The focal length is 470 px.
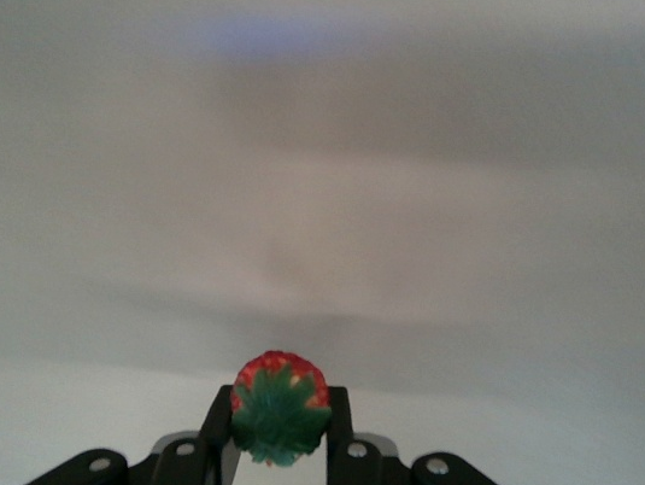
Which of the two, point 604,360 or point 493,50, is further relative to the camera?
point 604,360

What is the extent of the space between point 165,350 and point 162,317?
17mm

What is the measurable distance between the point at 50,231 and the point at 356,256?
0.357 ft

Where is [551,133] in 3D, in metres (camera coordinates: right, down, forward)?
(0.068, -0.033, 0.140)

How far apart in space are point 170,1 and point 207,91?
2.5 centimetres

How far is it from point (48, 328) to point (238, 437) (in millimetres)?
103

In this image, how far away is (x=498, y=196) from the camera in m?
0.15

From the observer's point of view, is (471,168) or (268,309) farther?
(268,309)

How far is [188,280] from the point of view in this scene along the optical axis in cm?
17.3

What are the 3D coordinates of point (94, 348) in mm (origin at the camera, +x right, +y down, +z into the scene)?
(-95, 44, 191)

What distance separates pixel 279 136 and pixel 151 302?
8.4 cm

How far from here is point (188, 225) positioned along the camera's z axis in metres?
0.16

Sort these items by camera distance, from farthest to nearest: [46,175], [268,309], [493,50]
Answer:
[268,309] > [46,175] > [493,50]

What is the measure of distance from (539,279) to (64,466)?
155 millimetres

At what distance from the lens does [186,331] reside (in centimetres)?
18.5

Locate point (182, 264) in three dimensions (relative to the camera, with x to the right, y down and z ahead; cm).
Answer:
(-5.1, 0.8, 17.0)

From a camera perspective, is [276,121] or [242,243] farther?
[242,243]

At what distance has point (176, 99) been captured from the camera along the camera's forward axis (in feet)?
0.46

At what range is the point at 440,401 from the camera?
0.20m

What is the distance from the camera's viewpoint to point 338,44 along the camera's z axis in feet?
0.43

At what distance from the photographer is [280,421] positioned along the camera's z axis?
130 millimetres

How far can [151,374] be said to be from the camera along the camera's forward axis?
19.8 centimetres

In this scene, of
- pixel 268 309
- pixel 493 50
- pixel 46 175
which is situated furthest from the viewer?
pixel 268 309
